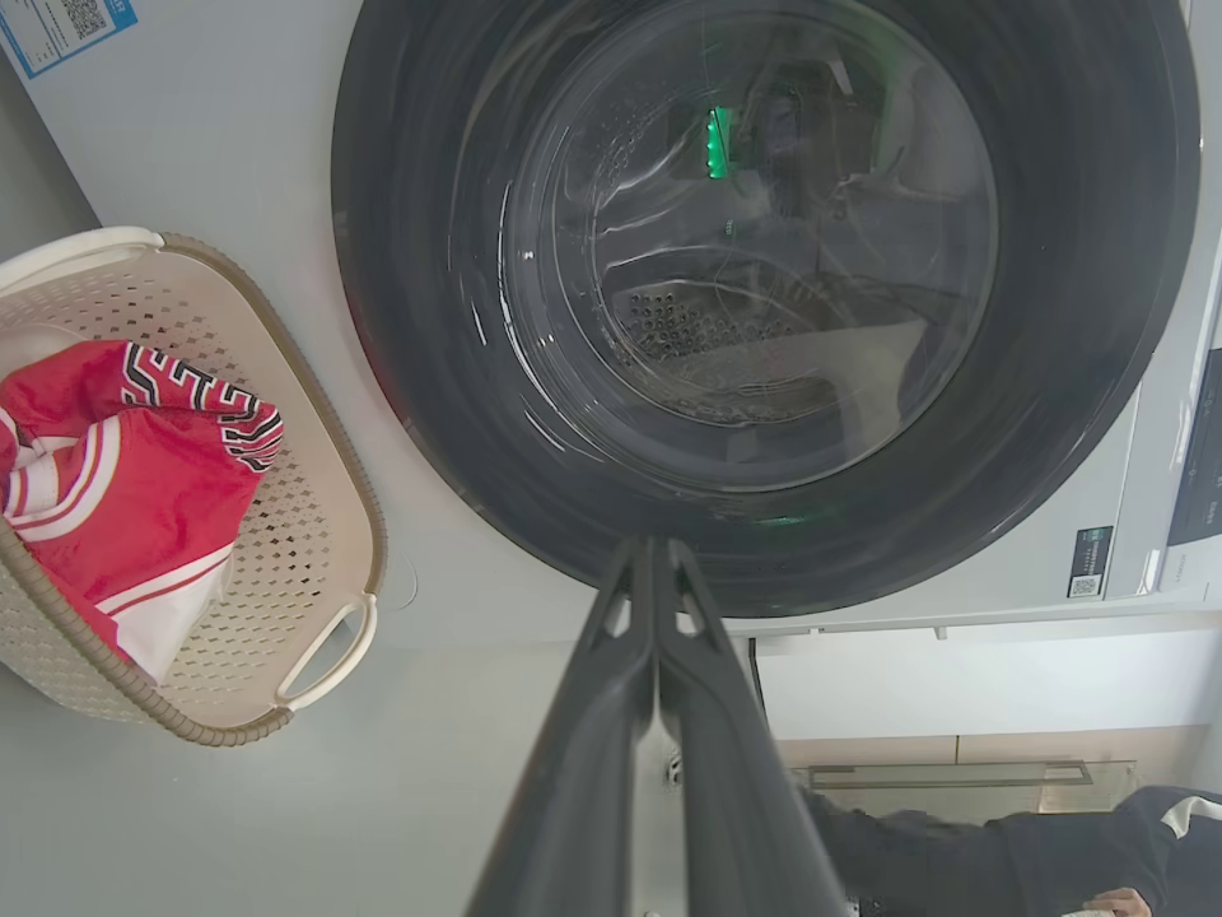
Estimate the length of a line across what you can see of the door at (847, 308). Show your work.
Real size ~ 41.9 cm
Opposite edges: (351, 308), (1170, 308)
Size in the image = 1170 - 351 = 819 px
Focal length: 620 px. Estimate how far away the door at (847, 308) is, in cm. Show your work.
Distance = focal length * real size / size in the image = 620 * 41.9 / 819 = 31.7 cm
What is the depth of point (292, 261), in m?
0.36
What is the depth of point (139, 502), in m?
0.34
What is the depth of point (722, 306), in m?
0.37
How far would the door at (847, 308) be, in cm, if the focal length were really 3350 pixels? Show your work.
Distance = focal length * real size / size in the image = 3350 * 41.9 / 819 = 171.4 cm
